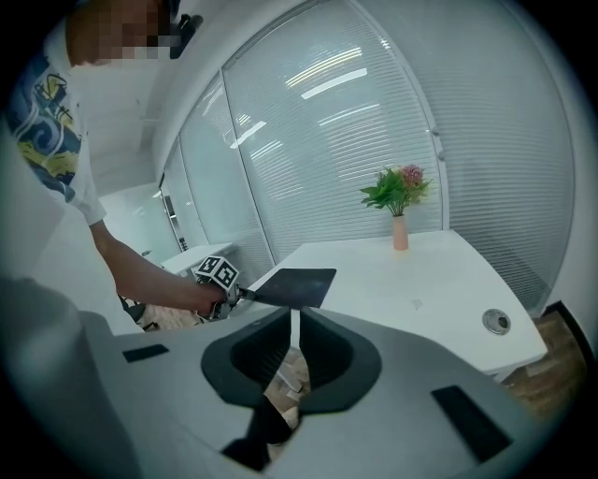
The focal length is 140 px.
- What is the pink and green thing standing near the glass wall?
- It is a pink vase holding flowers with green leaves.
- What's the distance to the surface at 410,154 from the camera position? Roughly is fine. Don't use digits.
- forty-eight centimetres
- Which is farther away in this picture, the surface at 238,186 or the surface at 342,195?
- the surface at 238,186
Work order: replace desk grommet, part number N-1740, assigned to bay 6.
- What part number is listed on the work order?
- N-1740
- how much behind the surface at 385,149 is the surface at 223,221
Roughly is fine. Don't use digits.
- eighty-six centimetres
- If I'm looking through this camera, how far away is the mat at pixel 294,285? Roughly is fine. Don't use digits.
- forty-eight centimetres
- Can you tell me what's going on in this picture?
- In a bright office with striped glass partitions, a person in a patterned short-sleeved top stands by a white table, reaching toward a dark flat item with a device bearing black-and-white markers at their hand.
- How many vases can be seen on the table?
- Just one.
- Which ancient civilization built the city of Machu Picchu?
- Machu Picchu was built by the Inca.
